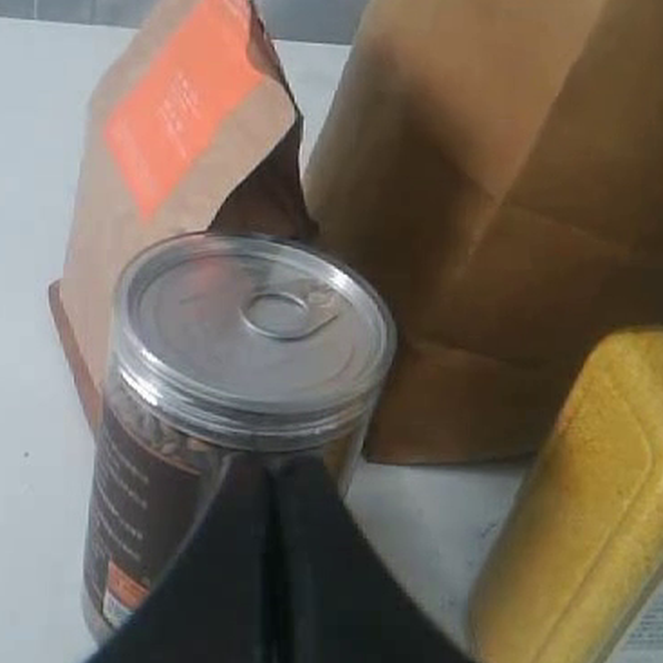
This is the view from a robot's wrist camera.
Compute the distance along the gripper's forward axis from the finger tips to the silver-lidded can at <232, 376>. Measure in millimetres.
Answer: 87mm
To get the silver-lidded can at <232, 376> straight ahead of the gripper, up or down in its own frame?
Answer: down
